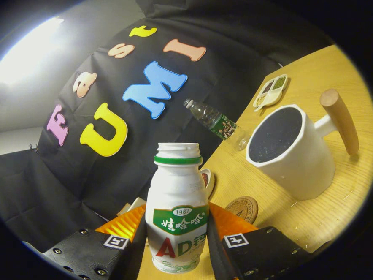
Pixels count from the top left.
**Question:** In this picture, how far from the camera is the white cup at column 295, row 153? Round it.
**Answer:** Approx. 3 inches

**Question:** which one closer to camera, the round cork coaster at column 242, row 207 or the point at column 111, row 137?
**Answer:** The round cork coaster at column 242, row 207

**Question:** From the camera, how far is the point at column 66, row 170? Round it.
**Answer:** Approx. 27 inches

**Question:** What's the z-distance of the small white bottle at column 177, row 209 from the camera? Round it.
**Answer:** Approx. 3 inches

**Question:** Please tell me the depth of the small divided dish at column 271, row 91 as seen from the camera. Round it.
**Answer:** Approx. 16 inches

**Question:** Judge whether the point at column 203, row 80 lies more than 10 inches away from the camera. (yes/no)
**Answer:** Yes

